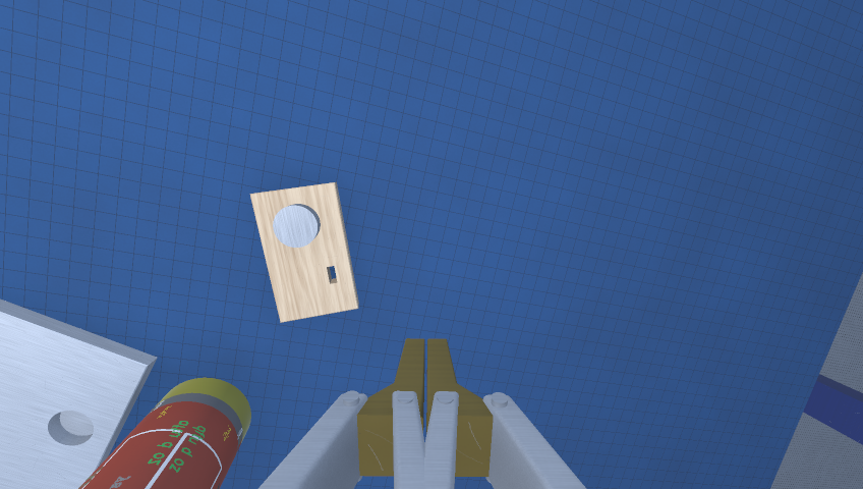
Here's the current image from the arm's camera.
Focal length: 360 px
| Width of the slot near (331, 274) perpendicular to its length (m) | 0.004 |
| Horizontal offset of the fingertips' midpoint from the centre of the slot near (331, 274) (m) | 0.045 |
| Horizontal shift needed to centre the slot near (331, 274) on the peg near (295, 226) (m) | 0.032 |
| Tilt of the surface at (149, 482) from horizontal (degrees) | 90 |
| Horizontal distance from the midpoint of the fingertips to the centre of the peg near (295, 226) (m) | 0.073 |
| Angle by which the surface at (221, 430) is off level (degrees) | 90 |
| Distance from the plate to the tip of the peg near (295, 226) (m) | 0.010 |
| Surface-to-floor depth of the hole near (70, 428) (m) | 0.007 |
